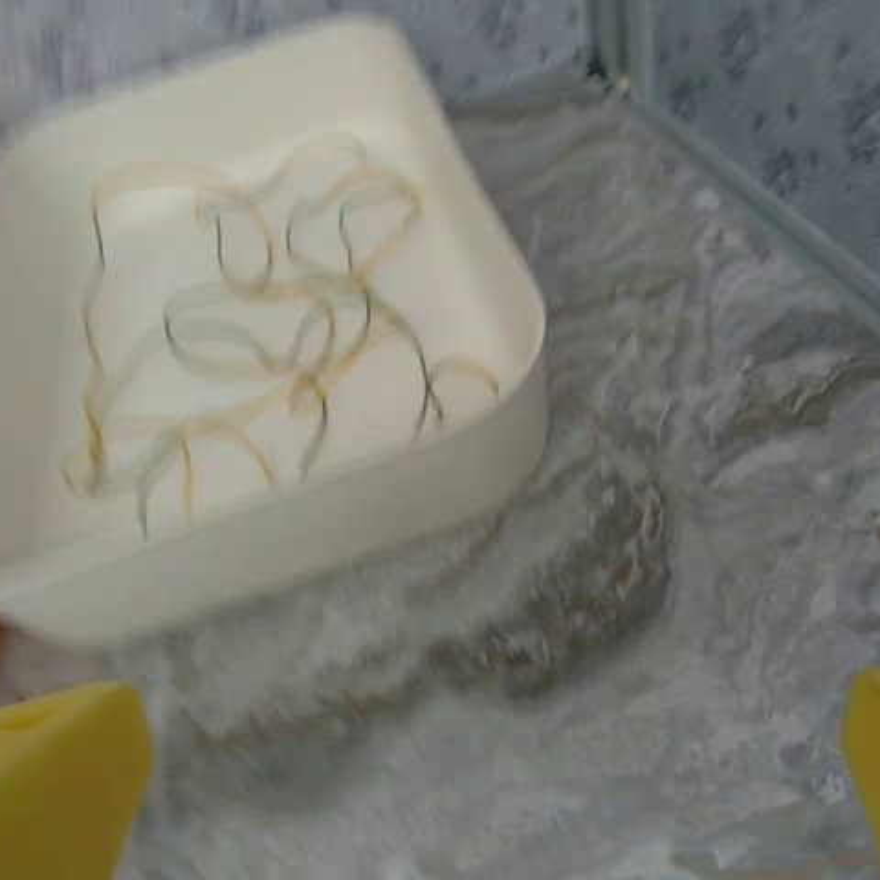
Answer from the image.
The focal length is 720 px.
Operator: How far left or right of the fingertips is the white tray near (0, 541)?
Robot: left: 8.2 in
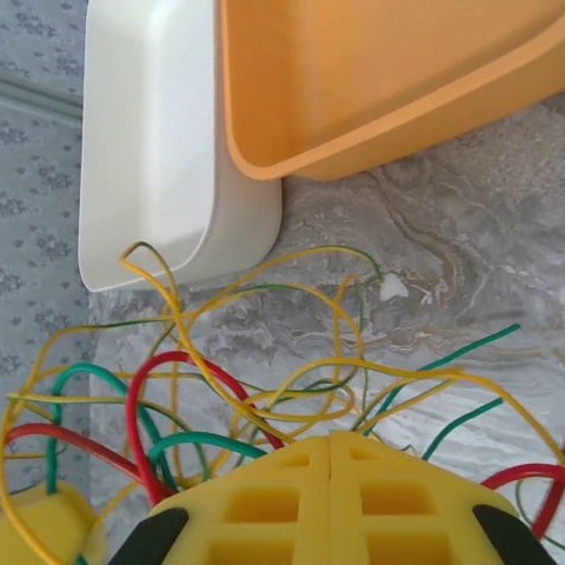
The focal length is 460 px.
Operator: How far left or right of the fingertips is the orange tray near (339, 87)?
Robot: right: 0.5 in
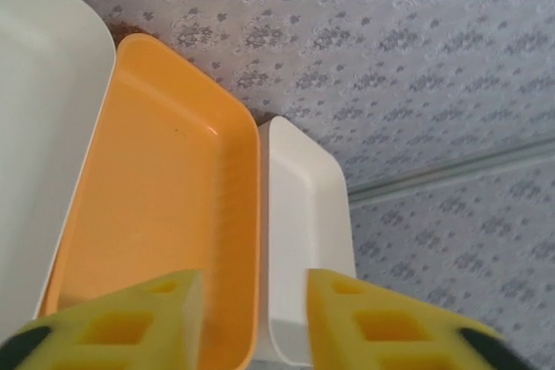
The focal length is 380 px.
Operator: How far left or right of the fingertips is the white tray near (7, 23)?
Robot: left: 9.7 in
